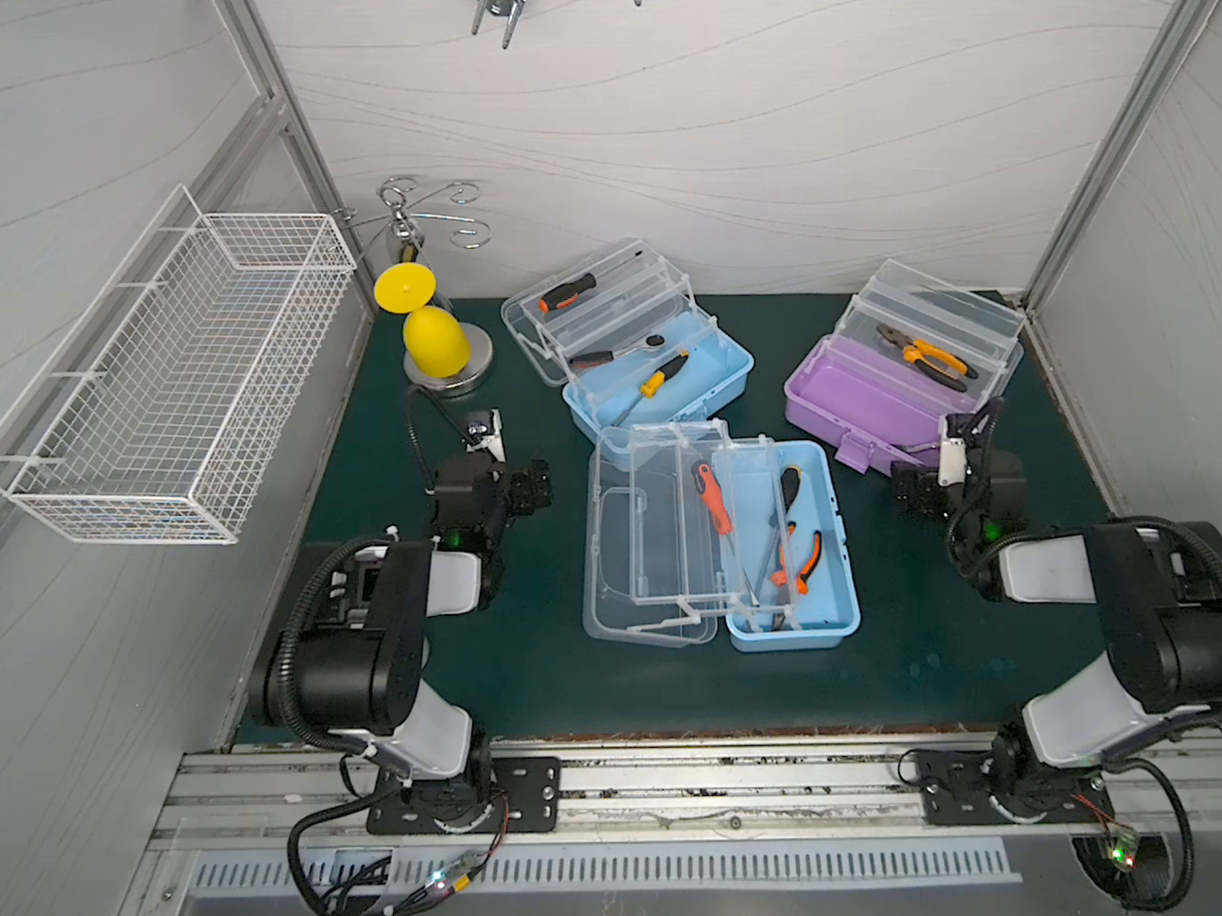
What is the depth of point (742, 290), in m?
1.21
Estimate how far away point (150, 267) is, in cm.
71.0
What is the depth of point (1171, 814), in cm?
72.2
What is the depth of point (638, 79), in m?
0.94
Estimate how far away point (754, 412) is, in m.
1.08
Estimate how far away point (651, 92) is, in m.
0.95
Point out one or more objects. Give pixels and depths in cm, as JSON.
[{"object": "wire hook rack", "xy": [399, 220], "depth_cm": 91.7}, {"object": "orange black screwdriver in lid", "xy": [564, 296], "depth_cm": 103.5}, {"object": "yellow cone on metal stand", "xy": [444, 355], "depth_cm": 97.1}, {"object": "white wire basket", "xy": [182, 402], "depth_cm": 70.0}, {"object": "orange black pliers", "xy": [934, 362], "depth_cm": 105.8}]
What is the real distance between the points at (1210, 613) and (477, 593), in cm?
61.3
